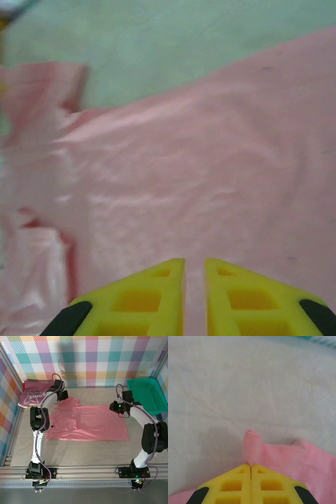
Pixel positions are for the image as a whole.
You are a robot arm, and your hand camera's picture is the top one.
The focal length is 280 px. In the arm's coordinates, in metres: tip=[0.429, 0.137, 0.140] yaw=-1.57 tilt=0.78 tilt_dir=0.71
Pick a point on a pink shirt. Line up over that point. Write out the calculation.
Pink shirt: pixel (248, 154)
Where the gripper would land: (287, 232)
Gap right in the image ≈ -0.027 m
Gap up in the image ≈ 0.059 m
Image right, in the arm's axes = (cos(yaw), sin(yaw)) = (cos(-1.57), sin(-1.57)) = (0.001, -1.000)
Image up, in the arm's axes = (-sin(yaw), cos(yaw)) = (1.000, 0.001)
Move = gap right · image right + gap up · image up = -0.027 · (0.001, -1.000) + 0.059 · (1.000, 0.001) = (0.059, 0.027) m
Goal = tip + move = (0.429, 0.137) + (0.059, 0.027) = (0.488, 0.164) m
Distance to move = √(0.059² + 0.027²) = 0.065 m
Lined up already (within 0.02 m)? 0.065 ≥ 0.02, so no
